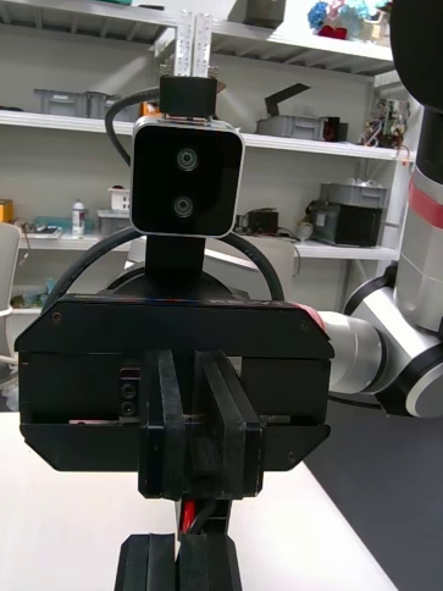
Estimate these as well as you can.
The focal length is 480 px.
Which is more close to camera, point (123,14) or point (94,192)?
Point (123,14), by the look of it.
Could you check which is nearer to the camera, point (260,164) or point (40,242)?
Should be point (40,242).
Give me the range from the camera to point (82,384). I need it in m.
0.16 m or so.
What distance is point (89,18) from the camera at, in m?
Looks like 2.47 m.
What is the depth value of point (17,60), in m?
I'd say 2.71 m.
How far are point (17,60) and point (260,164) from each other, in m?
roughly 1.59 m
